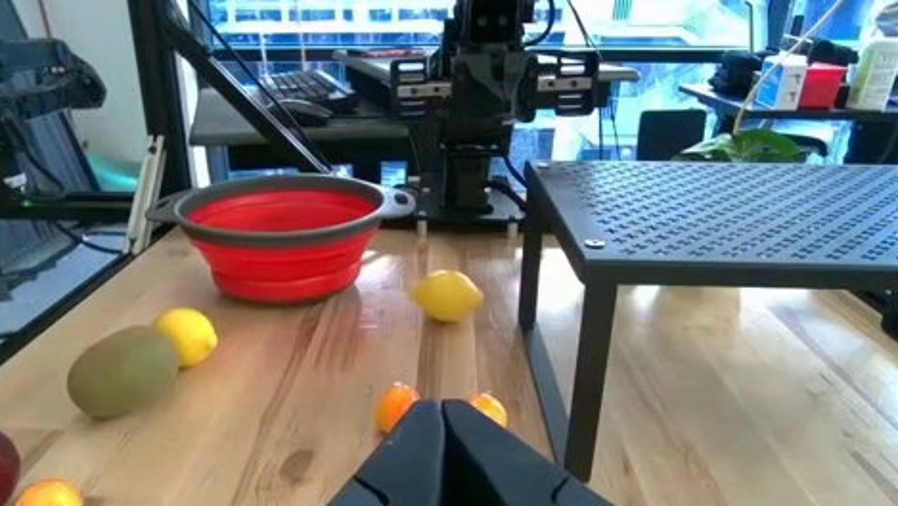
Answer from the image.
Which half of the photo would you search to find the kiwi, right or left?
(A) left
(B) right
(A)
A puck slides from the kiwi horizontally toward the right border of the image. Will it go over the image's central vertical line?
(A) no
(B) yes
(B)
